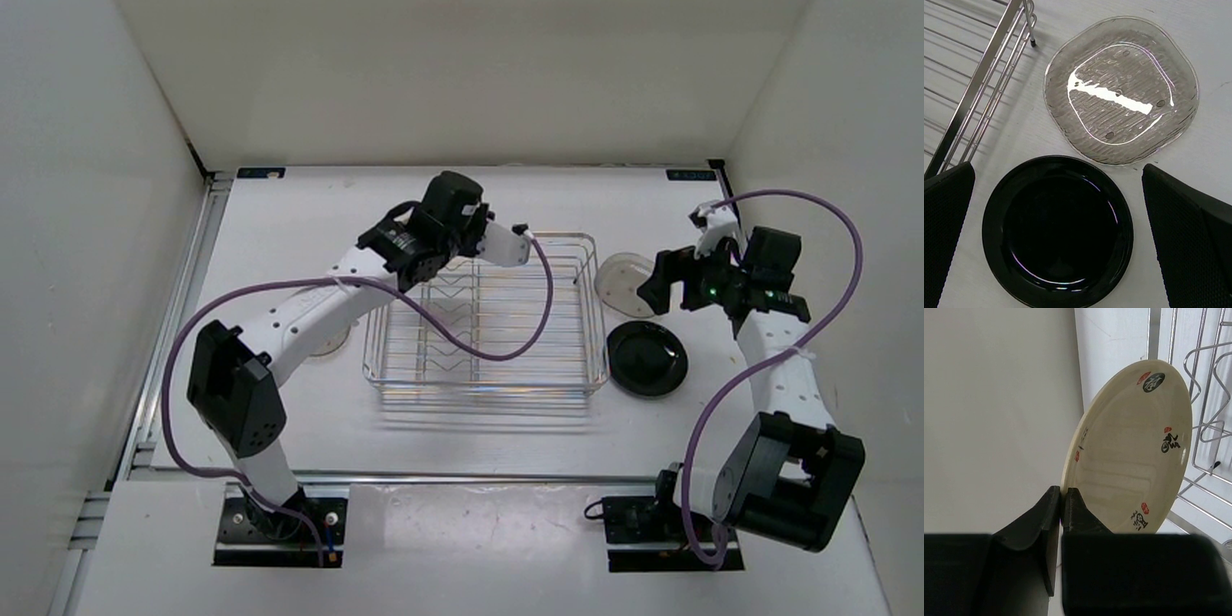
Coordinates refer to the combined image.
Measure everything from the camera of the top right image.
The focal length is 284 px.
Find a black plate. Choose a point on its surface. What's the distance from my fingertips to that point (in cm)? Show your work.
Where the fingertips would meet: at (1057, 170), depth ≈ 14.9 cm
Black plate: at (1056, 230), depth ≈ 28.4 cm
Ahead = object depth - fingertip depth = 28.4 - 14.9 = 13.5 cm
Right of the fingertips ≈ -0.7 cm
Down from the fingertips ≈ 7.5 cm
Straight-line distance = sqrt(ahead^2 + right^2 + down^2) = sqrt(13.5^2 + (-0.7)^2 + 7.5^2) = 15.5 cm
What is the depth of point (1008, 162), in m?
0.309
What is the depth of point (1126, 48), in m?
0.306
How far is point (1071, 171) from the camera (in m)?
0.283
